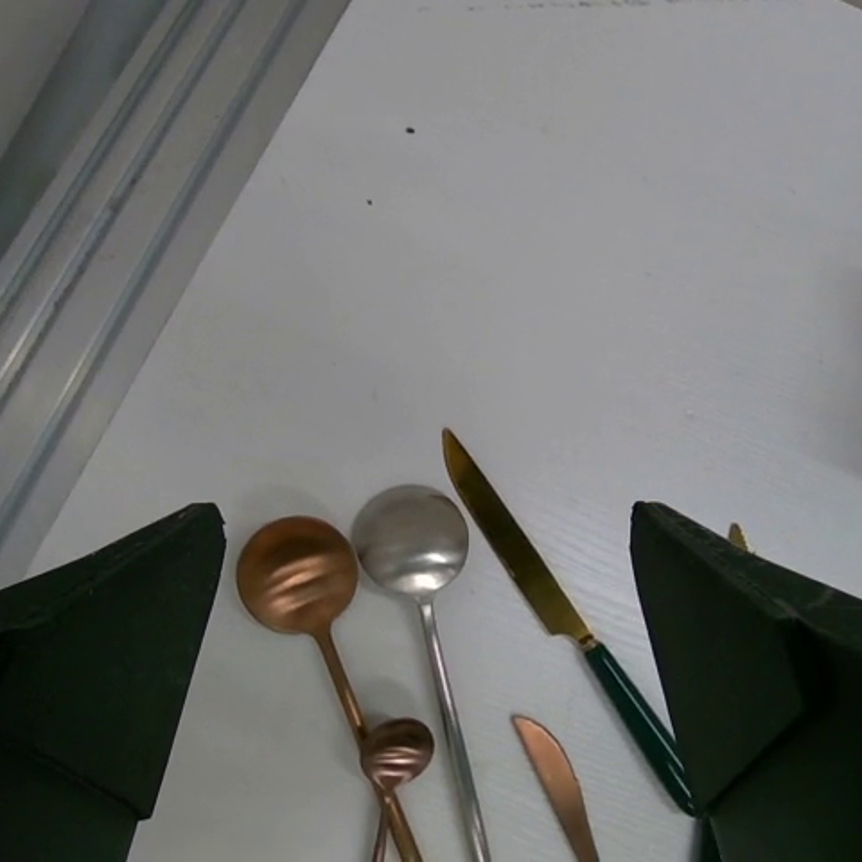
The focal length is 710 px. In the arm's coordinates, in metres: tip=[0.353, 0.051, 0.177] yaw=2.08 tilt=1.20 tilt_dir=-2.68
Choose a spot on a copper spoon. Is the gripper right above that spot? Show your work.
Copper spoon: at (297, 575)
Spot straight below the gripper: (389, 590)
Error right in the image: about -0.038 m
Error up in the image: about 0.004 m
Image right, in the arm's axes = (cos(yaw), sin(yaw)) = (cos(2.08), sin(2.08)) = (-0.487, 0.873)
Image up, in the arm's axes = (-sin(yaw), cos(yaw)) = (-0.873, -0.487)
Move = error right * image right + error up * image up = -0.038 * (-0.487, 0.873) + 0.004 * (-0.873, -0.487) = (0.015, -0.035) m
Target = tip + move = (0.353, 0.051) + (0.015, -0.035) = (0.368, 0.016) m
Length of the move = sqrt(0.015^2 + (-0.035)^2) = 0.038 m
Lined up (within 0.02 m)? 0.038 >= 0.02, so no
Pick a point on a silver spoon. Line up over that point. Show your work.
Silver spoon: at (410, 534)
Spot straight below the gripper: (389, 590)
Error right in the image: about 0.008 m
Error up in the image: about 0.023 m
Image right, in the arm's axes = (cos(yaw), sin(yaw)) = (cos(2.08), sin(2.08)) = (-0.487, 0.873)
Image up, in the arm's axes = (-sin(yaw), cos(yaw)) = (-0.873, -0.487)
Move = error right * image right + error up * image up = 0.008 * (-0.487, 0.873) + 0.023 * (-0.873, -0.487) = (-0.024, -0.004) m
Target = tip + move = (0.353, 0.051) + (-0.024, -0.004) = (0.329, 0.047) m
Length of the move = sqrt((-0.024)^2 + (-0.004)^2) = 0.024 m
Lined up before moving (within 0.02 m)? 0.024 >= 0.02, so no
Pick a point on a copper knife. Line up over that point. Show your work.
Copper knife: at (545, 753)
Spot straight below the gripper: (389, 590)
Error right in the image: about 0.068 m
Error up in the image: about -0.068 m
Image right, in the arm's axes = (cos(yaw), sin(yaw)) = (cos(2.08), sin(2.08)) = (-0.487, 0.873)
Image up, in the arm's axes = (-sin(yaw), cos(yaw)) = (-0.873, -0.487)
Move = error right * image right + error up * image up = 0.068 * (-0.487, 0.873) + (-0.068) * (-0.873, -0.487) = (0.026, 0.092) m
Target = tip + move = (0.353, 0.051) + (0.026, 0.092) = (0.379, 0.143) m
Length of the move = sqrt(0.026^2 + 0.092^2) = 0.096 m
Lined up before moving (within 0.02 m)? 0.096 >= 0.02, so no
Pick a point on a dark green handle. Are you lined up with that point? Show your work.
Dark green handle: at (636, 713)
Spot straight below the gripper: (389, 590)
Error right in the image: about 0.107 m
Error up in the image: about -0.052 m
Image right, in the arm's axes = (cos(yaw), sin(yaw)) = (cos(2.08), sin(2.08)) = (-0.487, 0.873)
Image up, in the arm's axes = (-sin(yaw), cos(yaw)) = (-0.873, -0.487)
Move = error right * image right + error up * image up = 0.107 * (-0.487, 0.873) + (-0.052) * (-0.873, -0.487) = (-0.007, 0.119) m
Target = tip + move = (0.353, 0.051) + (-0.007, 0.119) = (0.346, 0.170) m
Length of the move = sqrt((-0.007)^2 + 0.119^2) = 0.119 m
Lined up (within 0.02 m)? 0.119 >= 0.02, so no
